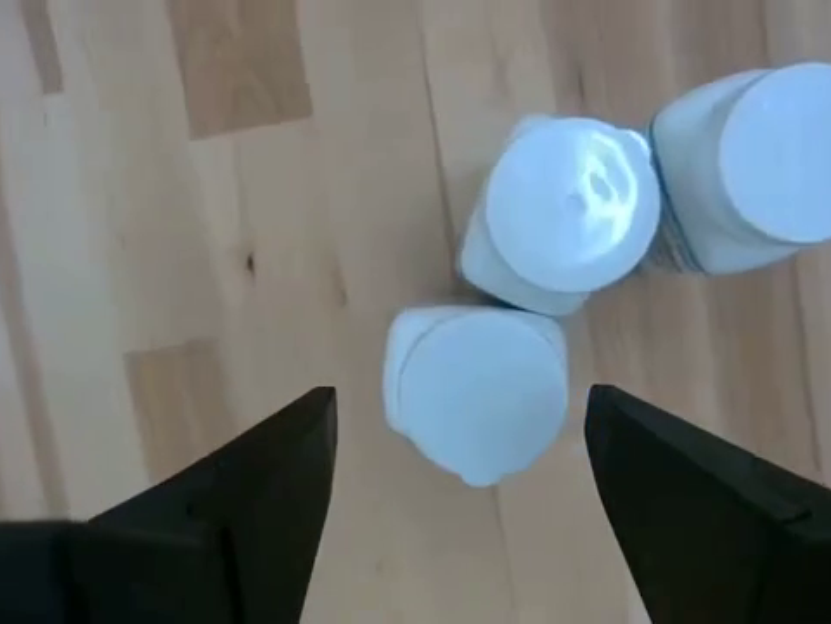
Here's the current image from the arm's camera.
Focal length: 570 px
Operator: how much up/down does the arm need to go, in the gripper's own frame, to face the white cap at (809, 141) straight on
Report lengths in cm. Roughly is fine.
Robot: The up/down offset of the white cap at (809, 141) from the tool axis, in the gripper frame, is 5 cm up.
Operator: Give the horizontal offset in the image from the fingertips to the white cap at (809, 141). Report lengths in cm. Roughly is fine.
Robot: The left-right offset of the white cap at (809, 141) with respect to the end effector is 8 cm to the right.
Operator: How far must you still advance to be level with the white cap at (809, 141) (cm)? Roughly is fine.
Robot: To be level with the white cap at (809, 141), the gripper must still advance 3 cm.
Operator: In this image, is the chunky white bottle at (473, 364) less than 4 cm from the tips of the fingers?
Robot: Yes.
